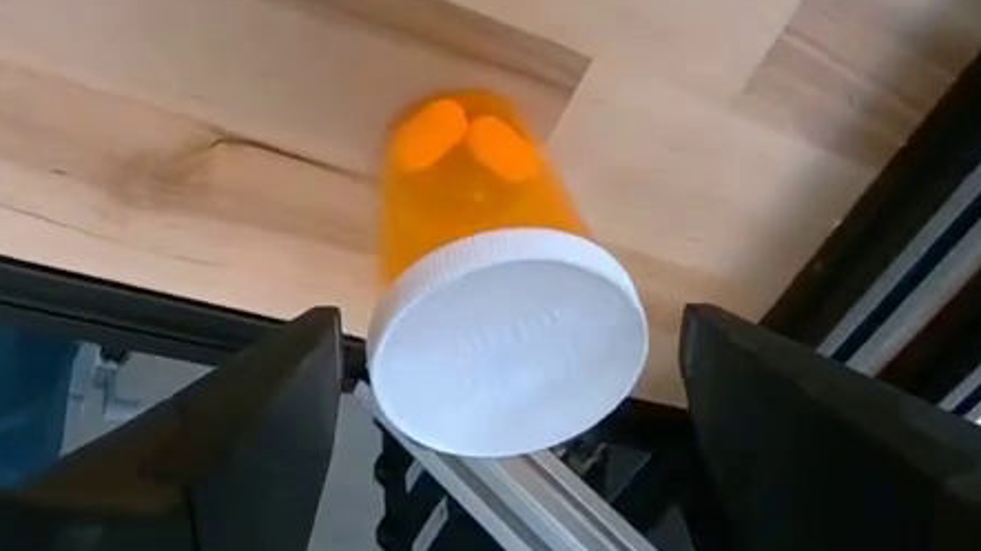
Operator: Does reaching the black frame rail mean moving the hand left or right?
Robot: right
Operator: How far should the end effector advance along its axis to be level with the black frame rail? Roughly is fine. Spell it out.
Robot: seven centimetres
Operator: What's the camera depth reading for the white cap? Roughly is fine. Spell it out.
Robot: eleven centimetres
